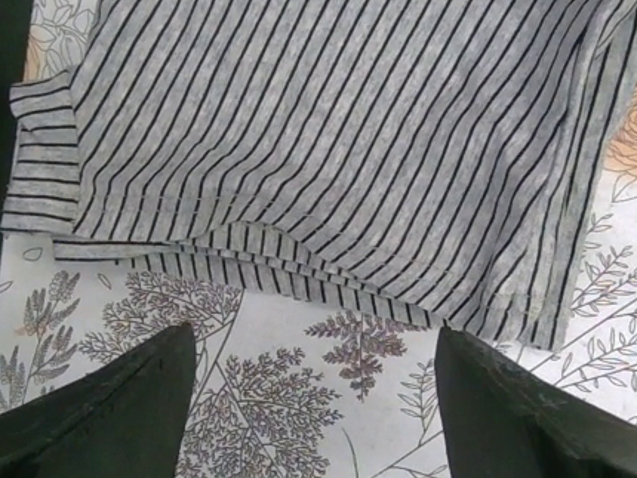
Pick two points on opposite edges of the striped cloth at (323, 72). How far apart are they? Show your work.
Physical span ≈ 18.8 cm
Endpoints: (92, 29), (610, 126)
Apparent span = √((610 − 92)² + (126 − 29)²) = 527 px
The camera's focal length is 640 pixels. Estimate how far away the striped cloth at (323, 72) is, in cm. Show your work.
Distance = focal length × physical span ÷ apparent span = 640 × 18.8 ÷ 527 = 22.8 cm
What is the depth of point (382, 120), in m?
0.23
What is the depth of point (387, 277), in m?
0.23
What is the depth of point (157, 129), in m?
0.24
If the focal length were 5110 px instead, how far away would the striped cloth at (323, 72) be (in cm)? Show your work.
Distance = focal length × physical span ÷ apparent span = 5110 × 18.8 ÷ 527 = 182.3 cm
